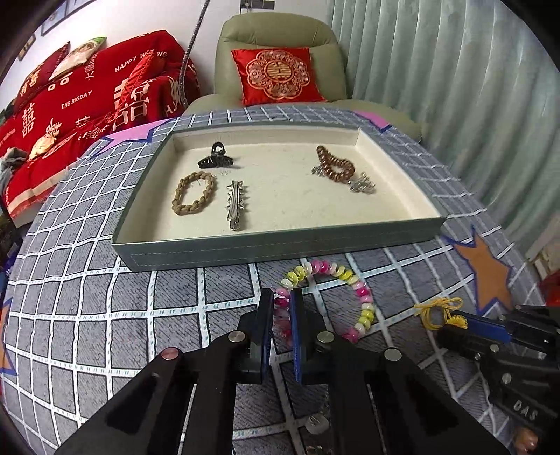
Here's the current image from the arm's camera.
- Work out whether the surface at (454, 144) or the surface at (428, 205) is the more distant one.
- The surface at (454, 144) is farther.
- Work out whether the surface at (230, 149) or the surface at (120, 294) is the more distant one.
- The surface at (230, 149) is farther.
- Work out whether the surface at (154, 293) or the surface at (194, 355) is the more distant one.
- The surface at (154, 293) is farther.
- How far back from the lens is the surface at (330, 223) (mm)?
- 192 millimeters from the camera.
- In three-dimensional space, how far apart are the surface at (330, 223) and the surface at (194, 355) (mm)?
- Straight line: 155 millimeters.
